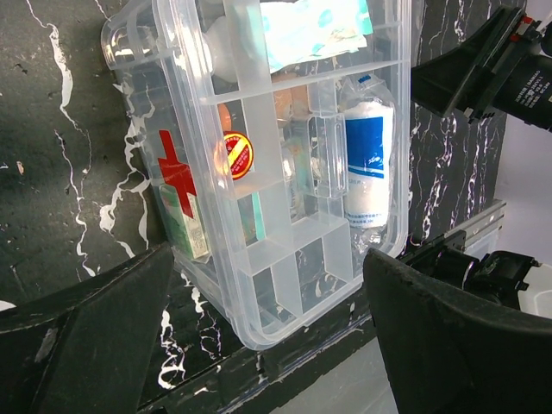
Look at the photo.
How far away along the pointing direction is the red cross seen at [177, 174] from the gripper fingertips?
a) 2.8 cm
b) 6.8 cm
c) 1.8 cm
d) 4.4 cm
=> b
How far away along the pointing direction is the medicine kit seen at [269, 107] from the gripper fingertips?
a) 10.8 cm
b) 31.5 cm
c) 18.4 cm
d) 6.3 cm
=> d
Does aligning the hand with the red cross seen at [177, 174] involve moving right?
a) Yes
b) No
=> b
